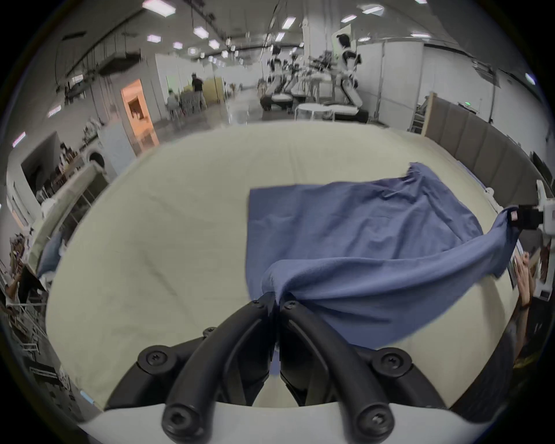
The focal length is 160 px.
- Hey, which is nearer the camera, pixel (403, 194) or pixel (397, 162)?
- pixel (403, 194)
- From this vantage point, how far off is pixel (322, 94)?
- approx. 397.6 centimetres
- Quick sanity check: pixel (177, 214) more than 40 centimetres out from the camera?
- no
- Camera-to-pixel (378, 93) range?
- approx. 217.3 centimetres
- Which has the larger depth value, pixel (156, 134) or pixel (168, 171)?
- pixel (156, 134)
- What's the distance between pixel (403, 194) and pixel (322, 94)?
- approx. 549.9 centimetres
